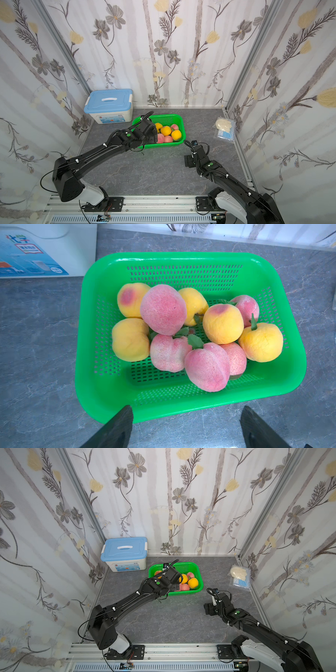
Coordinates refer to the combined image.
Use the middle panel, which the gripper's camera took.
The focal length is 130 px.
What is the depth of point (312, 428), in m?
0.300
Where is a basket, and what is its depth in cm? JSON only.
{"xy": [197, 257], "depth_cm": 26.3}
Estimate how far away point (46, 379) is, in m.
0.254
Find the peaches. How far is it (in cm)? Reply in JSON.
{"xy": [223, 323], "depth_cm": 23.2}
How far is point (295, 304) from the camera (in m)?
0.386
